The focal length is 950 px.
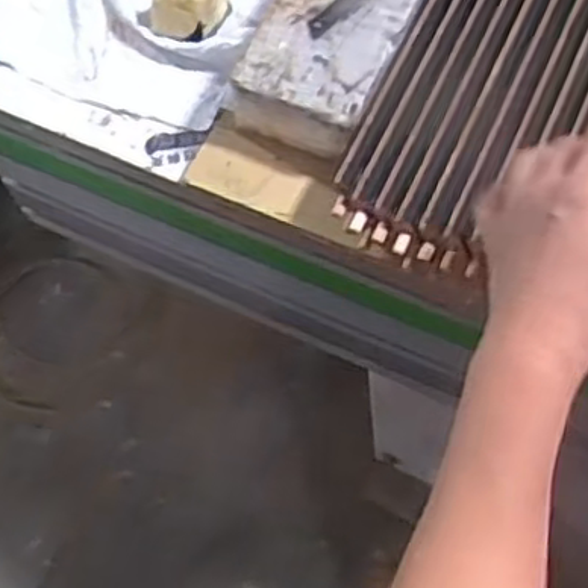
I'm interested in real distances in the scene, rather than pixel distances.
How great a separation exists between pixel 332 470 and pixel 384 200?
901mm

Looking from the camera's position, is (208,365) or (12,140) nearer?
(12,140)

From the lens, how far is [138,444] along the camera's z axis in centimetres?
154.0

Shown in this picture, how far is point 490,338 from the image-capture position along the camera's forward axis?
446mm

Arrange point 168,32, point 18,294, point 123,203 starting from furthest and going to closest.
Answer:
point 18,294 > point 123,203 > point 168,32

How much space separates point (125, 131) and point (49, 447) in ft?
3.100

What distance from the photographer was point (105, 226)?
933 mm

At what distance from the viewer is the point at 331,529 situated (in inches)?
57.15

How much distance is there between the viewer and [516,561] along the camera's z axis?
405 millimetres

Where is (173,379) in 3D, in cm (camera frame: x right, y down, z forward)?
(-19.7, 13.8, 155.4)

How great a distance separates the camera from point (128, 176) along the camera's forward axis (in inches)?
30.46

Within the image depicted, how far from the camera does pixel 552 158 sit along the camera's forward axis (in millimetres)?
500

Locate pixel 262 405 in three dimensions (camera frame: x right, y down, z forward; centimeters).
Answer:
(-4.9, 17.3, 150.3)

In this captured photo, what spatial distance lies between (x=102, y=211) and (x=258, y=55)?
29.3 cm

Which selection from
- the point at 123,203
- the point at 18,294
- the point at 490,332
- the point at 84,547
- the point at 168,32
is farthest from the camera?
the point at 18,294

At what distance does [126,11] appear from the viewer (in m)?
0.793

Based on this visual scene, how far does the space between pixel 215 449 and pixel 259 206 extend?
0.877m

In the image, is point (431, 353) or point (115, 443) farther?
point (115, 443)

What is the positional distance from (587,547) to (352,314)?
770mm

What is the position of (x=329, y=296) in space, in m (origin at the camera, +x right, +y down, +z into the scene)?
(0.030, 0.001, 0.813)

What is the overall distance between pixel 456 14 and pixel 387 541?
0.943 metres

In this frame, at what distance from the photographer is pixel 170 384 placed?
61.16 inches

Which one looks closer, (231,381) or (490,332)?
(490,332)
